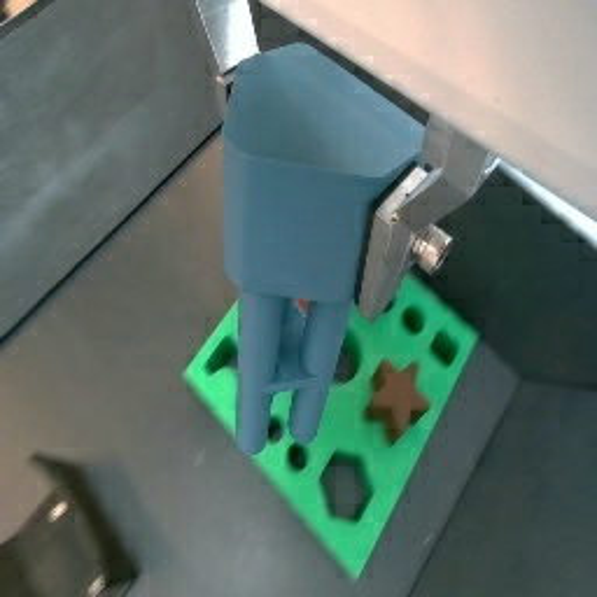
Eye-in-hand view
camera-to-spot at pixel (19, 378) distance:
44.6 cm
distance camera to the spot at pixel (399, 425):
32.4 cm
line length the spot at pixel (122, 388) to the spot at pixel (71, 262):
15.6 cm
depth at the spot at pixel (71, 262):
48.6 cm
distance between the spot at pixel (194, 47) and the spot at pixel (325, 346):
49.8 cm
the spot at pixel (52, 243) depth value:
47.2 cm
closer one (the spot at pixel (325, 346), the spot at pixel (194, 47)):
the spot at pixel (325, 346)
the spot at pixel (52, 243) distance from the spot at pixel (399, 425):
45.7 cm
